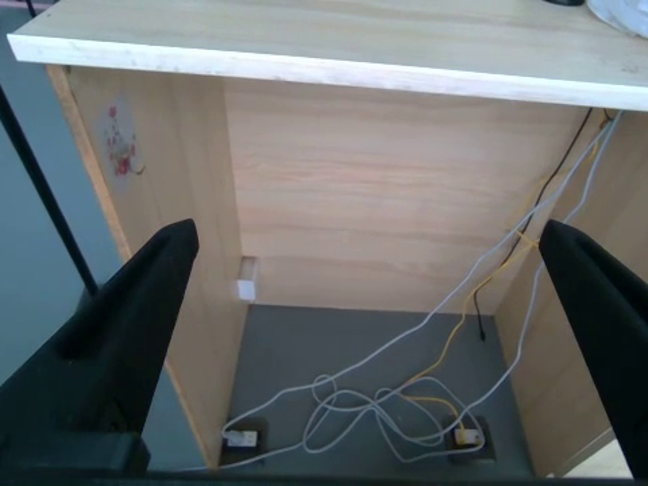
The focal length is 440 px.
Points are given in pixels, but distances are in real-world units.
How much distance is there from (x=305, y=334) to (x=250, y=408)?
253 millimetres

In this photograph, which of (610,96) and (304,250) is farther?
(304,250)

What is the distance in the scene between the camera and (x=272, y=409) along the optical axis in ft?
3.78

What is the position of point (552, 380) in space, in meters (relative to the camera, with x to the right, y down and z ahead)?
(0.529, 0.318, 1.037)

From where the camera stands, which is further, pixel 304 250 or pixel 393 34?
pixel 304 250

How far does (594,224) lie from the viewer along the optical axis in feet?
3.00

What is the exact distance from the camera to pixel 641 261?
785 millimetres

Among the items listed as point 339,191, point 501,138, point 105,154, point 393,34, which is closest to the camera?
point 393,34

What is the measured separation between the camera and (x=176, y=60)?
1.054ft

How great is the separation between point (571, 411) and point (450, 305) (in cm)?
44.0

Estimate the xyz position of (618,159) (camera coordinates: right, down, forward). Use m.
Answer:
(0.562, -0.158, 0.855)

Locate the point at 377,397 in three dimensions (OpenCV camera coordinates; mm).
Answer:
(139, 406, 1187)

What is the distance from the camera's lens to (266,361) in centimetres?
123.3

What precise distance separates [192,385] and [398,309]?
73.3 cm

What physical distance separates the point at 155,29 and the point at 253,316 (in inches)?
41.49

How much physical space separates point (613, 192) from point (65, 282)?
55.10 inches

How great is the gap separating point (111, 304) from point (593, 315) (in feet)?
0.36

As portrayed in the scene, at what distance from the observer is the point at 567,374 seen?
97.7 centimetres

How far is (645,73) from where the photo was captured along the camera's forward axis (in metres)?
0.34

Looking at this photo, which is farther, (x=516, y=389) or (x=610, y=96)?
(x=516, y=389)

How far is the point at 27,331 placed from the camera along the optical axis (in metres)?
1.26

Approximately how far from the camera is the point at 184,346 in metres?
0.72

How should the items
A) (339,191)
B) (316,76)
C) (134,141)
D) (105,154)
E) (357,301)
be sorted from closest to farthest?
(316,76) < (105,154) < (134,141) < (339,191) < (357,301)
